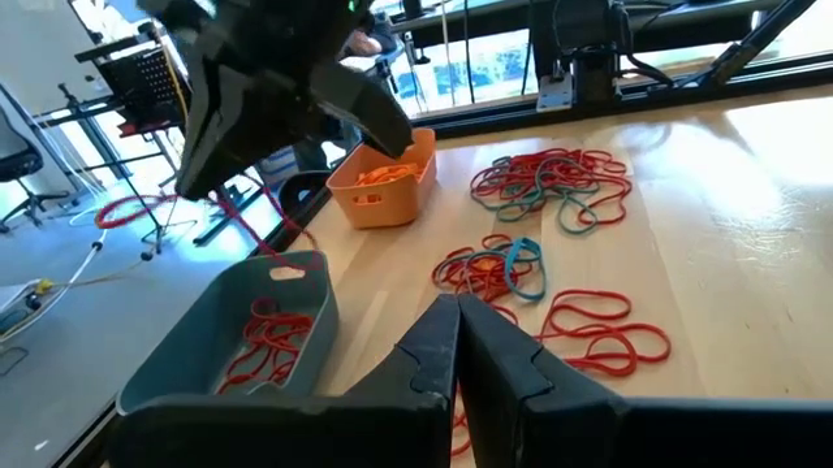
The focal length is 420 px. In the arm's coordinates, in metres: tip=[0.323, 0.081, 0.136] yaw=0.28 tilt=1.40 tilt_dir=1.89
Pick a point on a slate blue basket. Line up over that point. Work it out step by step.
Slate blue basket: at (184, 368)
Where the gripper would land: below the image
Error right in the image ≈ -0.219 m
Error up in the image ≈ 0.133 m
Image right, in the arm's axes = (cos(yaw), sin(yaw)) = (cos(0.28), sin(0.28)) = (0.961, 0.276)
Image up, in the arm's axes = (-sin(yaw), cos(yaw)) = (-0.276, 0.961)
Move = error right × image right + error up × image up = -0.219 × (0.961, 0.276) + 0.133 × (-0.276, 0.961) = (-0.247, 0.067) m
New position = tip + move = (0.323, 0.081) + (-0.247, 0.067) = (0.076, 0.148) m
Distance to move = √((-0.247)² + 0.067²) = 0.256 m
Lined up to begin with (within 0.02 m)? 0.256 ≥ 0.02, so no
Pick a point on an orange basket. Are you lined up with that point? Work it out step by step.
Orange basket: at (383, 203)
Where the gripper would land: below the image
Error right in the image ≈ -0.080 m
Error up in the image ≈ 0.328 m
Image right, in the arm's axes = (cos(yaw), sin(yaw)) = (cos(0.28), sin(0.28)) = (0.961, 0.276)
Image up, in the arm's axes = (-sin(yaw), cos(yaw)) = (-0.276, 0.961)
Move = error right × image right + error up × image up = -0.080 × (0.961, 0.276) + 0.328 × (-0.276, 0.961) = (-0.167, 0.293) m
New position = tip + move = (0.323, 0.081) + (-0.167, 0.293) = (0.156, 0.374) m
Distance to move = √((-0.167)² + 0.293²) = 0.337 m
Lined up (within 0.02 m)? 0.337 ≥ 0.02, so no
